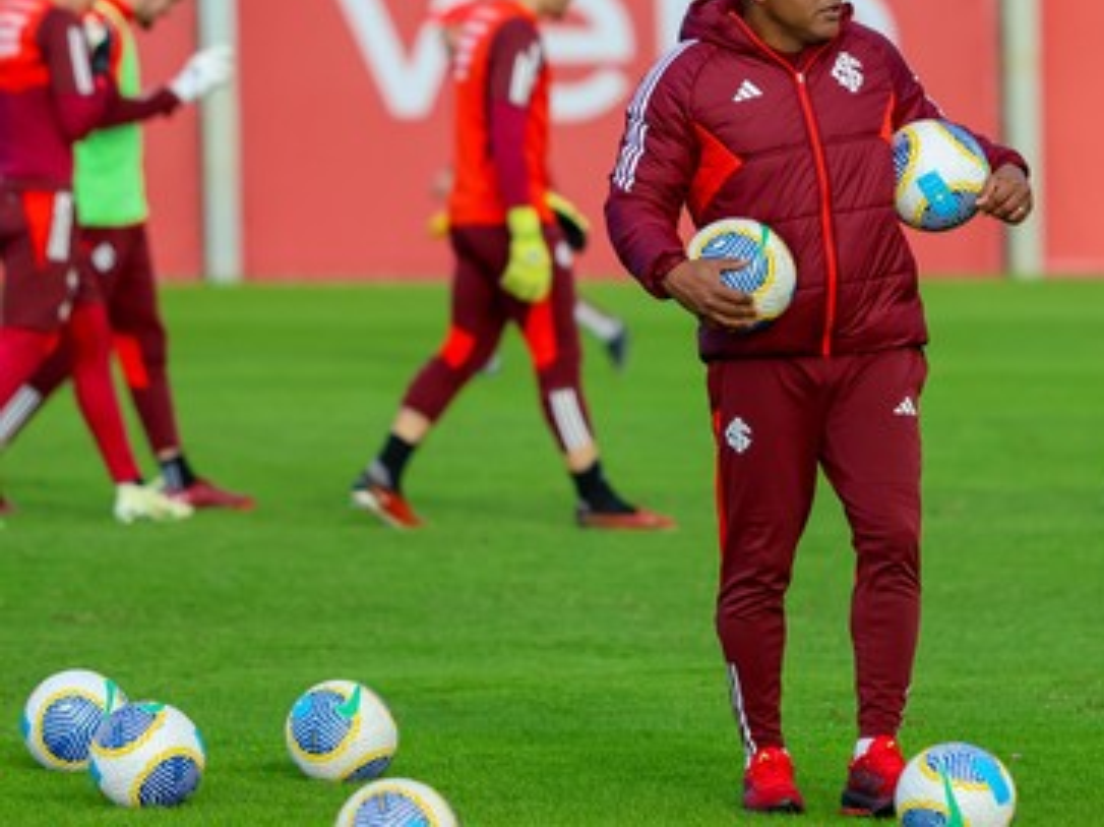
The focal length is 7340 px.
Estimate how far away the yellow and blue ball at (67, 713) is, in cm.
1776.6
